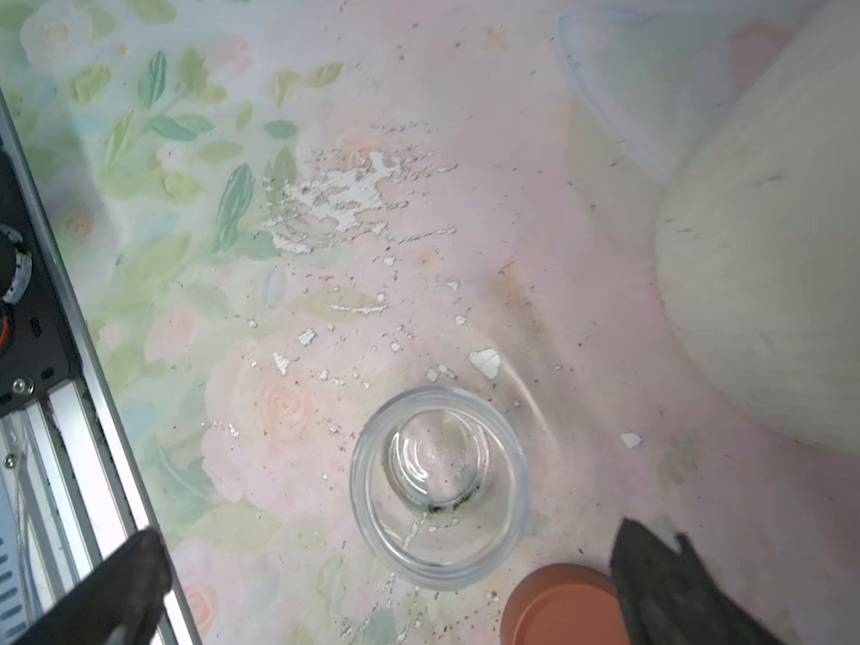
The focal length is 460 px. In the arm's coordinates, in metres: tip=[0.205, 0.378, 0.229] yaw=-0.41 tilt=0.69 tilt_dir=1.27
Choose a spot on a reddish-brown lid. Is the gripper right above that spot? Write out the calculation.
Reddish-brown lid: at (564, 627)
Spot straight below the gripper: (406, 444)
Offset right in the image ≈ 0.089 m
Offset up in the image ≈ -0.090 m
Image right, in the arm's axes = (cos(yaw), sin(yaw)) = (cos(-0.41), sin(-0.41)) = (0.917, -0.399)
Image up, in the arm's axes = (-sin(yaw), cos(yaw)) = (0.399, 0.917)
Move = offset right × image right + offset up × image up = 0.089 × (0.917, -0.399) + (-0.090) × (0.399, 0.917) = (0.046, -0.118) m
New position = tip + move = (0.205, 0.378) + (0.046, -0.118) = (0.251, 0.260) m
Distance to move = √(0.046² + (-0.118)²) = 0.127 m
Lined up (within 0.02 m)? 0.127 ≥ 0.02, so no
